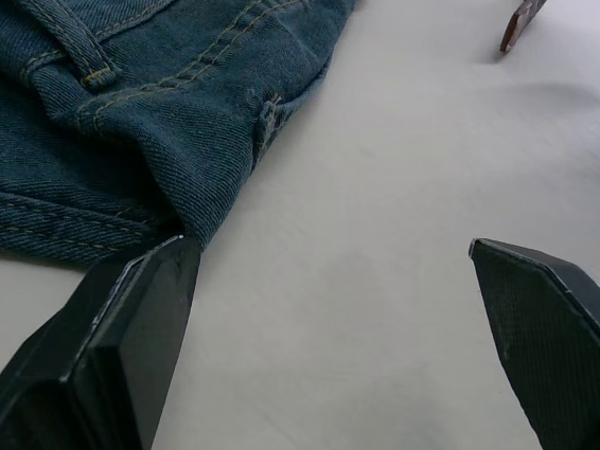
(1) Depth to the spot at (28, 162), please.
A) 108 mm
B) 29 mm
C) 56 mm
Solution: A
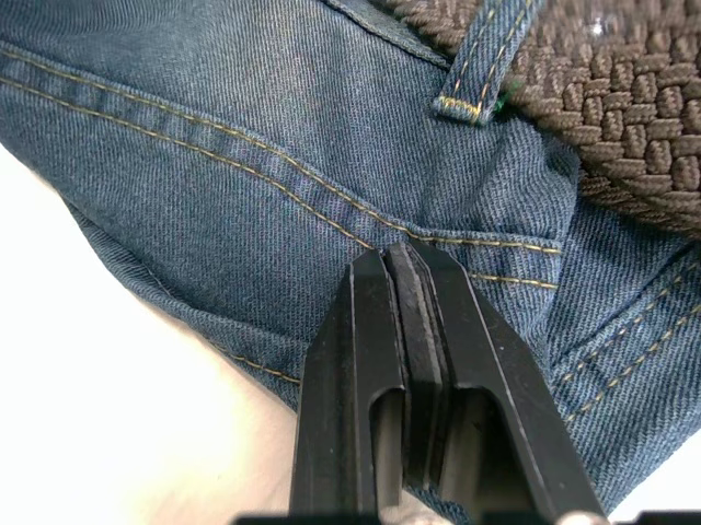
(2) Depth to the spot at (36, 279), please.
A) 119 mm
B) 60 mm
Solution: A
